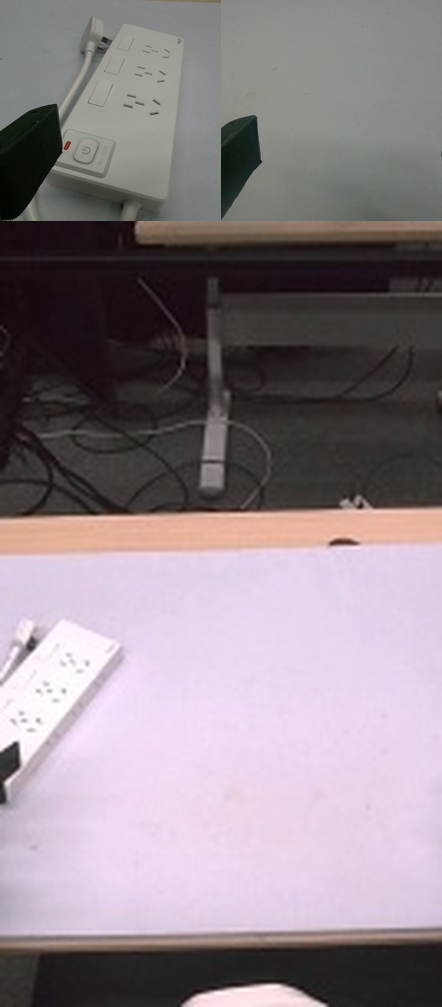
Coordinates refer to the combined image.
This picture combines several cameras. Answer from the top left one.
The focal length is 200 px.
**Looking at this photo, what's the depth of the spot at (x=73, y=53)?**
26.0 centimetres

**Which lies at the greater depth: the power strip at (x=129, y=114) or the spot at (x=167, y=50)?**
the spot at (x=167, y=50)

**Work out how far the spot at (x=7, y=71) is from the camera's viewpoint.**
23.2 centimetres

